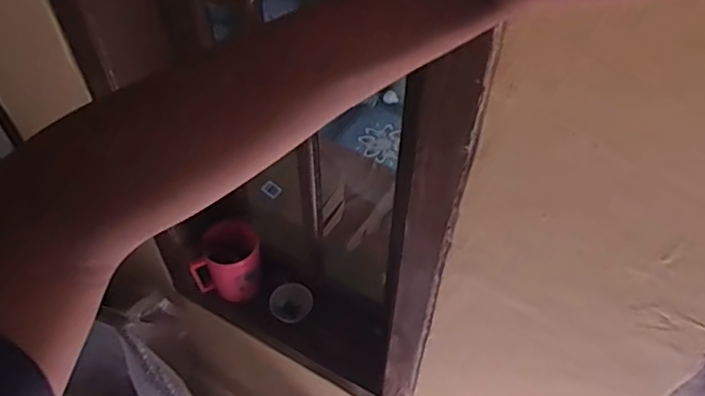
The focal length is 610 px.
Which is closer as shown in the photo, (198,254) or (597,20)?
(597,20)

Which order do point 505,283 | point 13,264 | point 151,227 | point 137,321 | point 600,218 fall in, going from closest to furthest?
1. point 13,264
2. point 151,227
3. point 600,218
4. point 505,283
5. point 137,321

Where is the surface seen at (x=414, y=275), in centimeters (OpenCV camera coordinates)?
(6.9, 8.7, 68.5)

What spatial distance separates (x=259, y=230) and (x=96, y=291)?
2.459ft

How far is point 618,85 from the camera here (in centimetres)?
38.8

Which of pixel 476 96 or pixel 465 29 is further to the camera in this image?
pixel 476 96

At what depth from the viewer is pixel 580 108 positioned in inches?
16.35

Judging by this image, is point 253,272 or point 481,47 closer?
point 481,47

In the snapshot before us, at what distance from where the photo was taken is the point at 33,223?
1.001ft

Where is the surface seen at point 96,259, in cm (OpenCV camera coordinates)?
(-13.4, 3.2, 32.0)

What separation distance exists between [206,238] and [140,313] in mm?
168

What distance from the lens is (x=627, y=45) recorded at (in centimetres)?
36.4

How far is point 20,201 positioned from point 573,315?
48.6 cm

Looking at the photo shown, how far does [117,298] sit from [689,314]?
0.859m

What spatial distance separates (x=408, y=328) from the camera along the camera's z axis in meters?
0.789

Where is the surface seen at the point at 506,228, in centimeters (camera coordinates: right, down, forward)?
(13.7, 2.7, 54.6)

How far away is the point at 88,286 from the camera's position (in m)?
0.319

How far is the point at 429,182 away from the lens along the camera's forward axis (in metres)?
0.549

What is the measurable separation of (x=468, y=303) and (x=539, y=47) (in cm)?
34.5

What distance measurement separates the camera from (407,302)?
744 millimetres

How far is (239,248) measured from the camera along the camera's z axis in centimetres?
108.4

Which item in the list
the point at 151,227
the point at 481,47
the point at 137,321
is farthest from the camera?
the point at 137,321

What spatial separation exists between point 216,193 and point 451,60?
0.205 m
